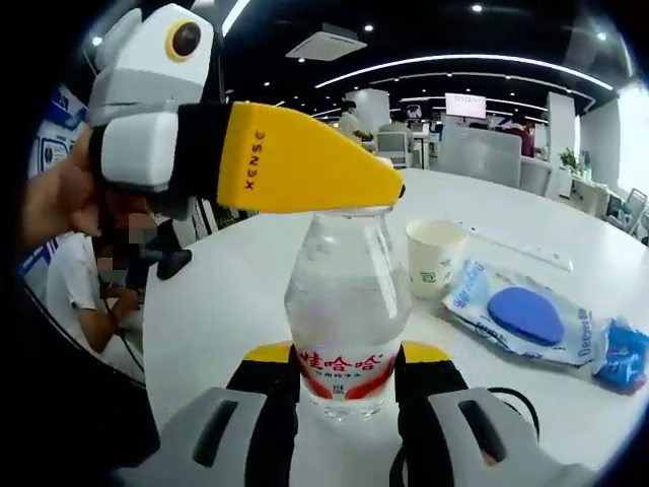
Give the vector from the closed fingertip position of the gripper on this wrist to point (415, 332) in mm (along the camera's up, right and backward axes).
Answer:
(-36, 68, -81)

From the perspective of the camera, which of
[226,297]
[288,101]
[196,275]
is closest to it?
[226,297]

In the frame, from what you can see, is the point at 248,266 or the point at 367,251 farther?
the point at 248,266

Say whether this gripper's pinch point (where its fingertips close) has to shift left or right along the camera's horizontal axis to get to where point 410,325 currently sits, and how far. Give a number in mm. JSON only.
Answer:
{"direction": "right", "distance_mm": 65}

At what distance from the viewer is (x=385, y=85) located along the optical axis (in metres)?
4.551

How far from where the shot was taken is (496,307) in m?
0.195

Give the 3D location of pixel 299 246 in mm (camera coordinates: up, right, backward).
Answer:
(3, -81, -406)

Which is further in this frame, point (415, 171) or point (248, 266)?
point (415, 171)

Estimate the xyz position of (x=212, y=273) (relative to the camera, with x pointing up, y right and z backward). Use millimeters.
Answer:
(-49, -243, -348)

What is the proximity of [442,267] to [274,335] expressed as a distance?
204 mm

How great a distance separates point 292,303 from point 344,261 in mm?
27

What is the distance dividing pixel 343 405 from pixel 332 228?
3.77 inches

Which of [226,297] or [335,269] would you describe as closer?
[335,269]

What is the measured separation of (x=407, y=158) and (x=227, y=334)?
2.888 metres

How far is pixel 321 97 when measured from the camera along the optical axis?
5001 millimetres

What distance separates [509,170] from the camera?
76.4 centimetres

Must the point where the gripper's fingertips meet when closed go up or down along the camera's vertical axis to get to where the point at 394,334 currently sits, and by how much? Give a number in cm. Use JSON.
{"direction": "up", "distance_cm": 2.1}

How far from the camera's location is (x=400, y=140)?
2532 millimetres

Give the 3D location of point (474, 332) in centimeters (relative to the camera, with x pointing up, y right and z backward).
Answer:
(-9.3, 14.4, -18.8)

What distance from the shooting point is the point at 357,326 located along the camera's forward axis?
72mm

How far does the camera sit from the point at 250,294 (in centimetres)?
28.8

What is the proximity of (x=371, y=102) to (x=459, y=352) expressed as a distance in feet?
19.047

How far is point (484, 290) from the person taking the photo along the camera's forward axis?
0.224 metres

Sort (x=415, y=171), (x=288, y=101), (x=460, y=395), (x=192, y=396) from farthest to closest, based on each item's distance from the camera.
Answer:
(x=288, y=101) > (x=415, y=171) > (x=192, y=396) > (x=460, y=395)

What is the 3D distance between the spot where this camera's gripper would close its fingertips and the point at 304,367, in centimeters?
5.0

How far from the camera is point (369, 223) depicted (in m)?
0.069

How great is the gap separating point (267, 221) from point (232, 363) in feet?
1.367
